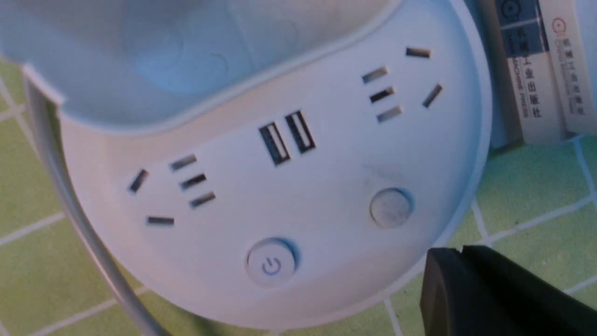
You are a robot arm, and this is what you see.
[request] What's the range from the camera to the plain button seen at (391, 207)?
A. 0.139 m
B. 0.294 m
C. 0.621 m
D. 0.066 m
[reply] A
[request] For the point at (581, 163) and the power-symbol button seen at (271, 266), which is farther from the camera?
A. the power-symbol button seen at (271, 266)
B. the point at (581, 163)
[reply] B
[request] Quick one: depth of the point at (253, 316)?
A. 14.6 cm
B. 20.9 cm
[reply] A
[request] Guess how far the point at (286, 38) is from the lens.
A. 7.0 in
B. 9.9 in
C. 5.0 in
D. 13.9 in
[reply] C
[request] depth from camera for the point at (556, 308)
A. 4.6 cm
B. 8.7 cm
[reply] B
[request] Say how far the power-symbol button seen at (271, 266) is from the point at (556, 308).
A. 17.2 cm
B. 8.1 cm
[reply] B
